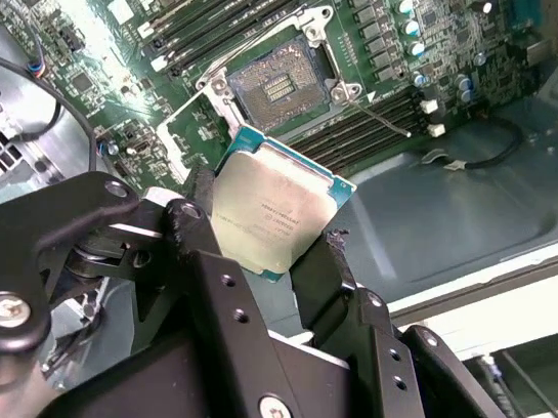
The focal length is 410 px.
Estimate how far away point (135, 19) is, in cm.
26.5
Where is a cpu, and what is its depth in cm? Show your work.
Pixel: (276, 213)
Edges: (215, 177), (318, 237)
Size in pixels = sqrt((318 - 215)^2 + (237 - 177)^2) = 119 px
True size: about 4.3 cm
Distance from the camera = focal length * true size / size in pixels = 410 * 4.3 / 119 = 14.8 cm
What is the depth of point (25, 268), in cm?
6.9
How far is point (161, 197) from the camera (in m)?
0.12
